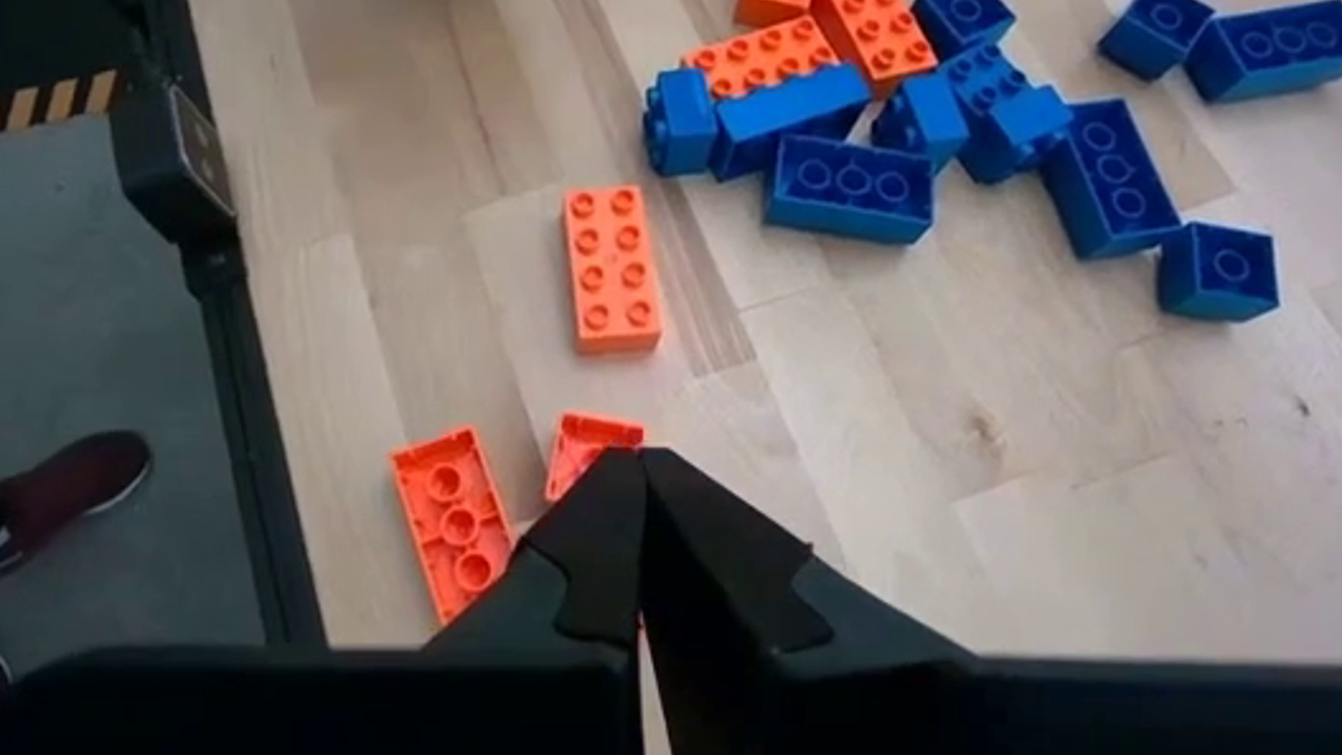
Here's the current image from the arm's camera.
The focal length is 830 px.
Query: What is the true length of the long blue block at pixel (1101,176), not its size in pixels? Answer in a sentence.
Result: The estimated length of the long blue block at pixel (1101,176) is 6.4 cm.
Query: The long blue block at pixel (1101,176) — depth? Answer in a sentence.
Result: The long blue block at pixel (1101,176) appears at a camera distance of 33.8 cm.
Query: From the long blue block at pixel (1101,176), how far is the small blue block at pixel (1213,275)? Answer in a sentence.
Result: The straight-line distance between the long blue block at pixel (1101,176) and the small blue block at pixel (1213,275) is 5.7 cm.
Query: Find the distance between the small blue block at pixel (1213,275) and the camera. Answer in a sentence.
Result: The camera depth at the small blue block at pixel (1213,275) is 32.5 cm.
